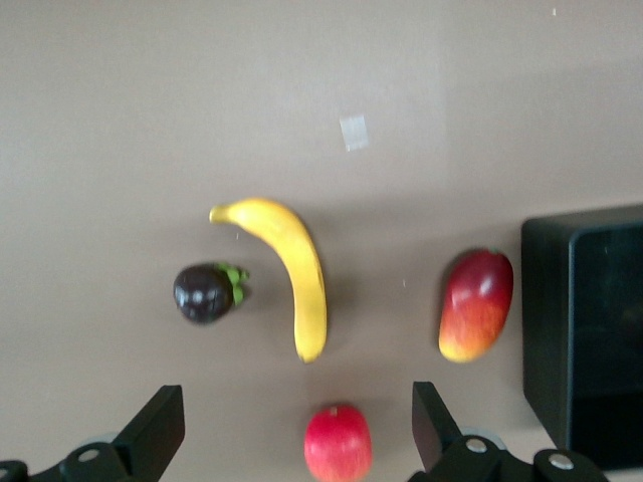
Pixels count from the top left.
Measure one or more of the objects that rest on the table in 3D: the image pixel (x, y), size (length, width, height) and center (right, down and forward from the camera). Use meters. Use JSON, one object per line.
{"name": "red apple", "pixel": [478, 292], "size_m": [0.116, 0.058, 0.055], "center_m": [0.151, 0.063, 0.397]}
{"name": "yellow banana", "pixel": [268, 220], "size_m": [0.183, 0.076, 0.038], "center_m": [-0.033, 0.030, 0.400]}

